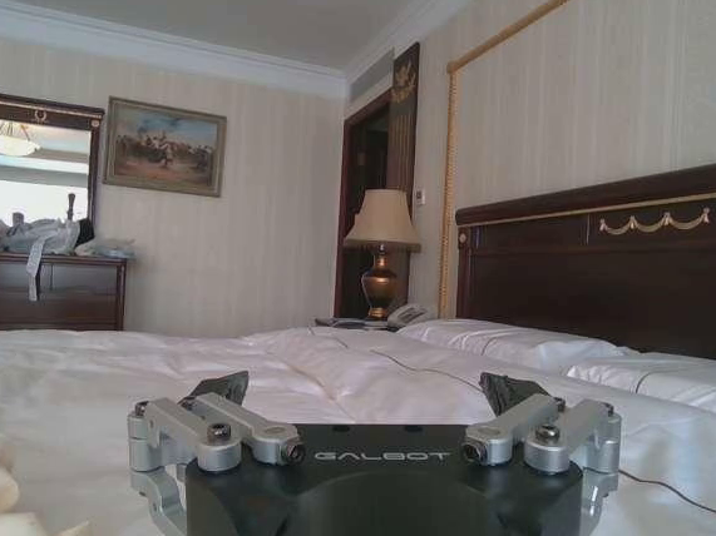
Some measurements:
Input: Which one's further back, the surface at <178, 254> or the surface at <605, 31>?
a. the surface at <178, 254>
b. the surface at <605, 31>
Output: a
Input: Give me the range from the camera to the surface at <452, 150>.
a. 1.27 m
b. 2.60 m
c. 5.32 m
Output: b
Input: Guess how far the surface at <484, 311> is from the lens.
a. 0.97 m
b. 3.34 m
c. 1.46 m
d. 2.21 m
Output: d
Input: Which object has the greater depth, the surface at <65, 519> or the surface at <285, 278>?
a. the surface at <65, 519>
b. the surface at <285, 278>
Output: b
